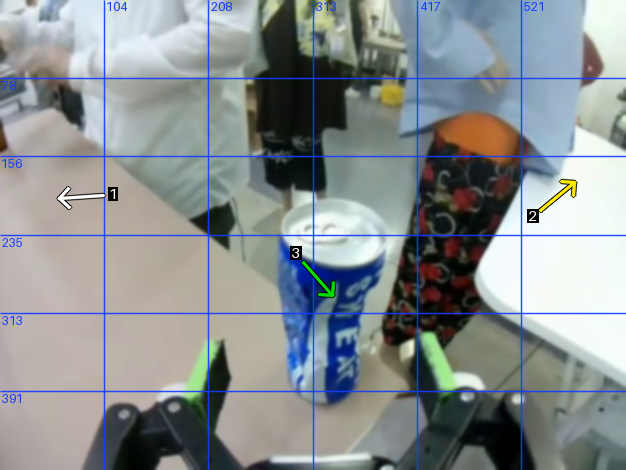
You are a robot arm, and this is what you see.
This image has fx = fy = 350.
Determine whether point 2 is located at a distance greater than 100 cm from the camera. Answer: No
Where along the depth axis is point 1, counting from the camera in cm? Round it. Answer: 42
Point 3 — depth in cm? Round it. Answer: 16
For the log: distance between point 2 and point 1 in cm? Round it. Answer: 89
